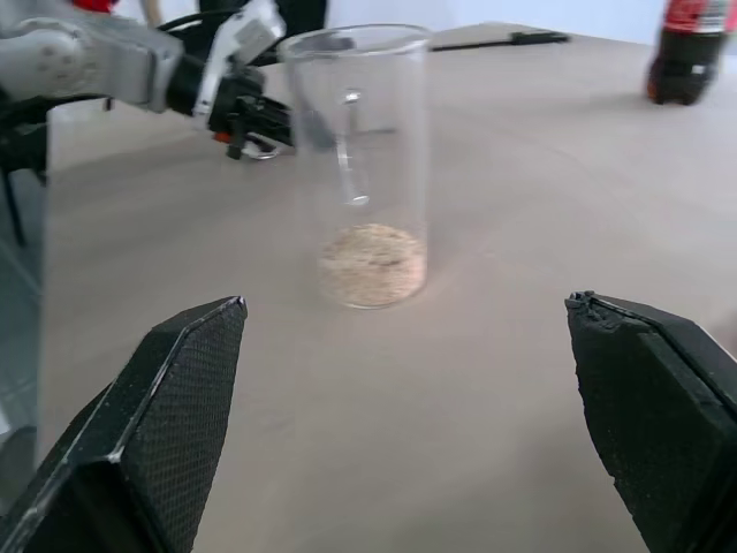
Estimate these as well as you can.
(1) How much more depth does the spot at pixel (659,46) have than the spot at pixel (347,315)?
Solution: 18.3 centimeters.
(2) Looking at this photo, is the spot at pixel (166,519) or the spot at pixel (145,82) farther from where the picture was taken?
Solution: The spot at pixel (145,82).
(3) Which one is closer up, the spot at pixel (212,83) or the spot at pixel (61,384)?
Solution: The spot at pixel (61,384).
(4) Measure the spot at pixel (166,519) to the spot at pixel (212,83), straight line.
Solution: 35.1 centimeters.
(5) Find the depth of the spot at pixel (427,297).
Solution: 22.0 centimeters.
